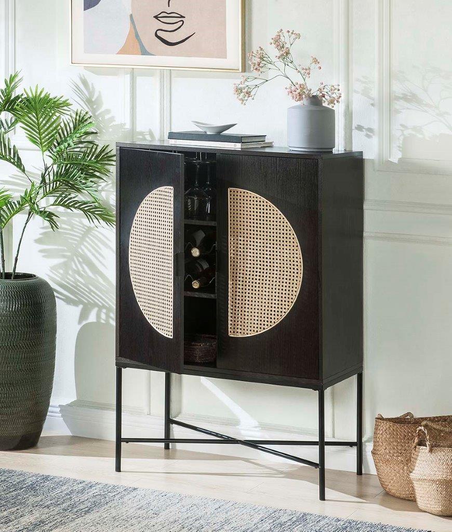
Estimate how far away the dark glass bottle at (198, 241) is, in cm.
602.3
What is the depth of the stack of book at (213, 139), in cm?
591.1
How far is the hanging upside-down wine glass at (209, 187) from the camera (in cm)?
597.0
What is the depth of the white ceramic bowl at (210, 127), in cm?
603.0
